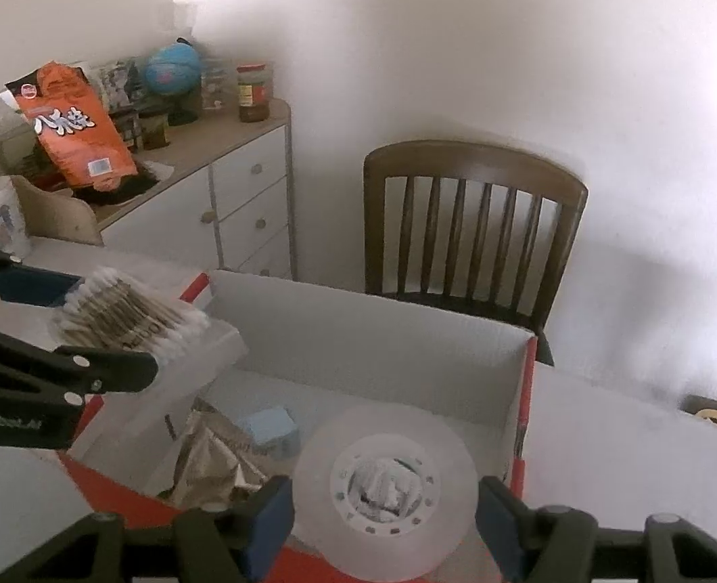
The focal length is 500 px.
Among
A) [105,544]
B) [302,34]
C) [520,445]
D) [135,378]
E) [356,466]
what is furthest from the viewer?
[302,34]

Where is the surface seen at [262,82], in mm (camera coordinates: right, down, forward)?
(-221, -485, 1080)

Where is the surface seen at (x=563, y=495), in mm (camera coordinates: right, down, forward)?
(167, 162, 360)

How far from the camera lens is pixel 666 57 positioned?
0.76 meters

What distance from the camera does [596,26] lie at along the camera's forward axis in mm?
796

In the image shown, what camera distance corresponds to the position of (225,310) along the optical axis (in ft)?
1.44

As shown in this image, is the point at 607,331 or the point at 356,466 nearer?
the point at 356,466

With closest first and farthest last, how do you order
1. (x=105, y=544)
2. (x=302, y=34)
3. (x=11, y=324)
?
(x=105, y=544) → (x=11, y=324) → (x=302, y=34)

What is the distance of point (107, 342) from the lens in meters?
0.22

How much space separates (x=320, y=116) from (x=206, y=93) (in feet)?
1.00

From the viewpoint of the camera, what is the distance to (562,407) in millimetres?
441

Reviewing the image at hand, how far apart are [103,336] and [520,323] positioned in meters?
1.00

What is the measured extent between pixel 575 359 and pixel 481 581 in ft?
3.32

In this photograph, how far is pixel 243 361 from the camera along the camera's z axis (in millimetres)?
469

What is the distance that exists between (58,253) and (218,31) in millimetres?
732

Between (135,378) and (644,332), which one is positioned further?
(644,332)

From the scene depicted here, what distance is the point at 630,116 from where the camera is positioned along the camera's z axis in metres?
0.86

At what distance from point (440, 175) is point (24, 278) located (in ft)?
2.93

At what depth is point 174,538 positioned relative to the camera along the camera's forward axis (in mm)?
80

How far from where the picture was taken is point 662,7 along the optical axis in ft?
2.35

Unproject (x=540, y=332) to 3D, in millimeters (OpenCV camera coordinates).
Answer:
(410, 86, 1083)

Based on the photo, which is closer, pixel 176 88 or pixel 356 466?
pixel 356 466

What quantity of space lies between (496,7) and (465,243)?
1.721 feet
